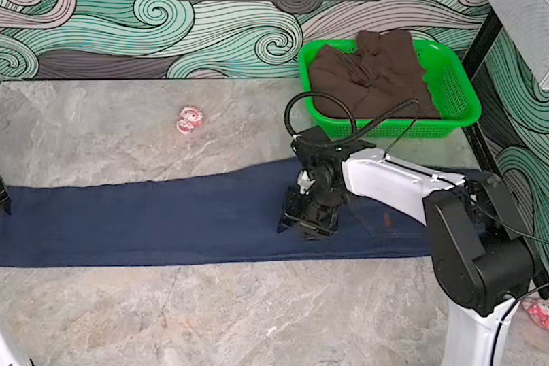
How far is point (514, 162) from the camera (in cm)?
108.9
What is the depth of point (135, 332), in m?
0.849
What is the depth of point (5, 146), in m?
1.111
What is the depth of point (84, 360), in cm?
82.5
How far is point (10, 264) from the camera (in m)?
0.934
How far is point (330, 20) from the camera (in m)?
1.175
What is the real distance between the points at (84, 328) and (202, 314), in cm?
20.6
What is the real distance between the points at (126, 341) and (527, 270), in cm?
60.8
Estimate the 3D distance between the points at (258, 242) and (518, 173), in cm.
60.2
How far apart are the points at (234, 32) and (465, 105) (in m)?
0.551
